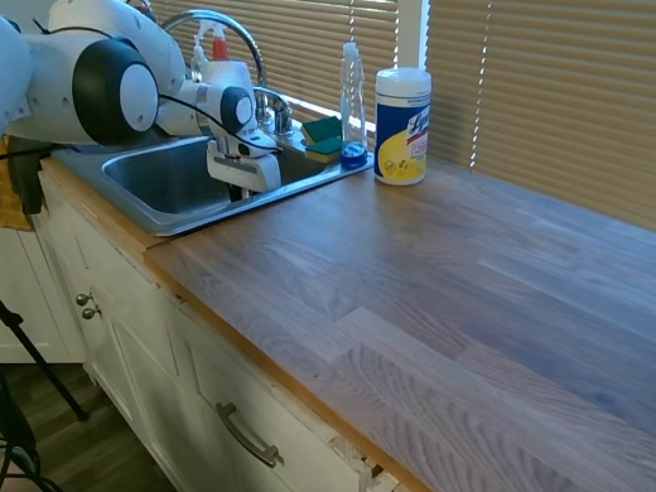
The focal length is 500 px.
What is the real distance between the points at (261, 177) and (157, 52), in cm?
39.0
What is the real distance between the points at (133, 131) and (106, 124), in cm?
2.8
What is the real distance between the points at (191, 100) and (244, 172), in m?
0.194
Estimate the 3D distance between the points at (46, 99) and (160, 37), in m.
0.198
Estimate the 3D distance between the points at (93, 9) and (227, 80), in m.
0.361
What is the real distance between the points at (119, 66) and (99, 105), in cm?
4.3
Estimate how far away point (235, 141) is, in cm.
97.8
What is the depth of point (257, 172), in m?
1.002
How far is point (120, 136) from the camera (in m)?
0.508
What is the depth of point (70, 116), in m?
0.488
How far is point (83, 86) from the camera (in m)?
0.474
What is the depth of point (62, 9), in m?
0.548
